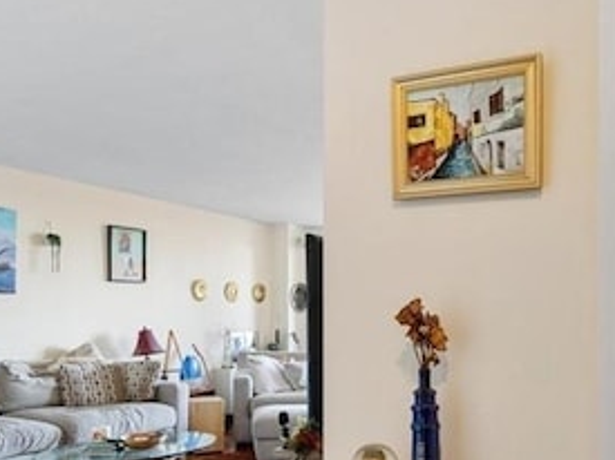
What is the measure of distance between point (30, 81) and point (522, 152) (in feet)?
9.85

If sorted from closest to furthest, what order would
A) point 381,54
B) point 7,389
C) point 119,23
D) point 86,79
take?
point 381,54 < point 119,23 < point 86,79 < point 7,389

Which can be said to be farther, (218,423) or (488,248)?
(218,423)

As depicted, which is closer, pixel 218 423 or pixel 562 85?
pixel 562 85

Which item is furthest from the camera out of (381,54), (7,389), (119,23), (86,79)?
(7,389)

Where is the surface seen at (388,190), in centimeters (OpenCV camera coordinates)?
(21, -9, 165)

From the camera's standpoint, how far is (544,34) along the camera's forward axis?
4.90 feet

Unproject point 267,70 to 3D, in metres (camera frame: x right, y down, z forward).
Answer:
(-0.17, -0.77, 3.46)

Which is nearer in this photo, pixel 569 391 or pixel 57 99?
pixel 569 391

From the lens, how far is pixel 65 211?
609cm

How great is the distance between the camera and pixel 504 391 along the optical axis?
4.72 feet

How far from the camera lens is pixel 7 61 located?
137 inches

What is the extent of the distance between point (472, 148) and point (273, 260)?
6.87 metres

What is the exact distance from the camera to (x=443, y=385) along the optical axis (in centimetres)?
152

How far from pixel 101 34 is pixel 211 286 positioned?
4.58m

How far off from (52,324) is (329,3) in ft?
15.7

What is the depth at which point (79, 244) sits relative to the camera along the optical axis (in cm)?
615

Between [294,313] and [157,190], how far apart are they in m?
2.58

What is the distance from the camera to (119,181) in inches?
241

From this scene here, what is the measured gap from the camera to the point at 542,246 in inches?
56.2

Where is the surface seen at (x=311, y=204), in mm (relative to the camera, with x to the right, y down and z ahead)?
(87, -238, 7020)

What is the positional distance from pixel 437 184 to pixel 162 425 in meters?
4.18

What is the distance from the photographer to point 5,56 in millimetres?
3427
